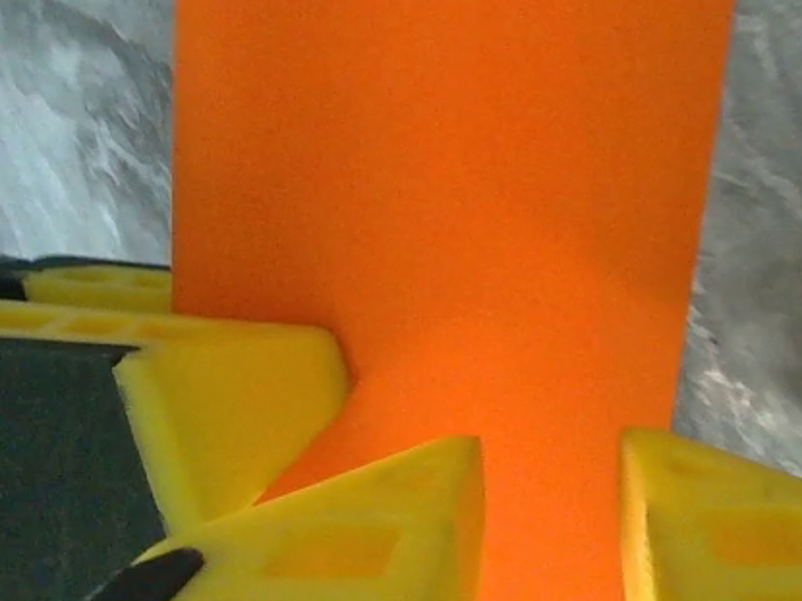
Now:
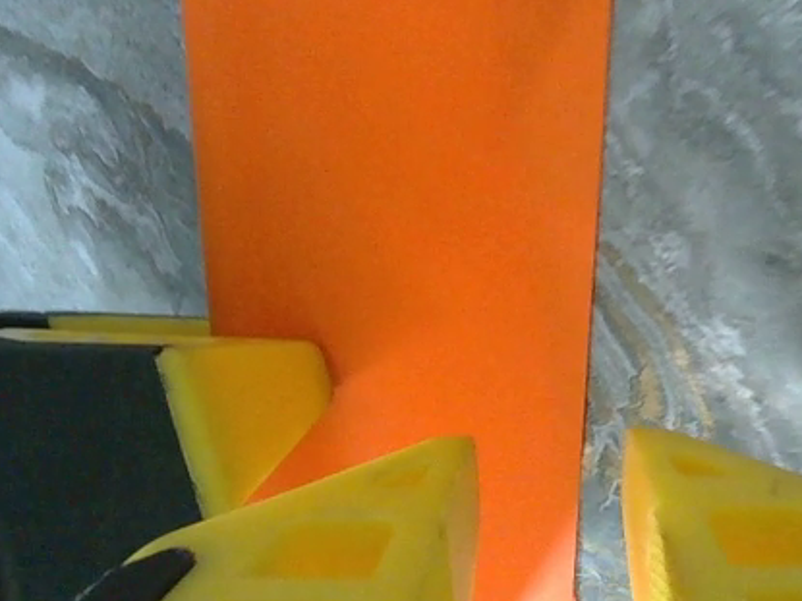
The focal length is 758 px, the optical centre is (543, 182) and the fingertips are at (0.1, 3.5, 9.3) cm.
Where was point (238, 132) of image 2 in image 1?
[237, 80]
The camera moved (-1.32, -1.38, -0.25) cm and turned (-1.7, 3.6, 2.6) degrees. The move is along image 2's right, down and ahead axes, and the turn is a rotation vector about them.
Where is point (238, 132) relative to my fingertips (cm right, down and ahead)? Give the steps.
Same point in image 1: (237, 80)
Lens distortion: small
Corrected for the turn = (237, 80) rotated by (1.7, -3.6, -2.6) degrees = (174, 69)
Parallax in x = 174 − 238 = -64 px
Pixels from centre = 174 − 543 = -369 px
Depth = (focal length × move right − pixels from centre × move ahead) ÷ parallax = (758 × (-1.32) − (-369) × (-0.25)) ÷ (-64) = (-1000.56 − 92.25) ÷ (-64) = -1092.81 ÷ (-64) = 17.1 cm
Right of the camera = (x − centre x) × depth ÷ focal length = (238 − 543) × 17.1 ÷ 758 = -6.9 cm
Down from the camera = (y − centre y) × depth ÷ focal length = (132 − 182) × 17.1 ÷ 758 = -1.1 cm
Offset = (right, down, depth) − fingertips = (-6.9, -1.1, 17.1) − (0.1, 3.5, 9.3) = (-7.0, -4.6, 7.8) cm
Between the fingers? no
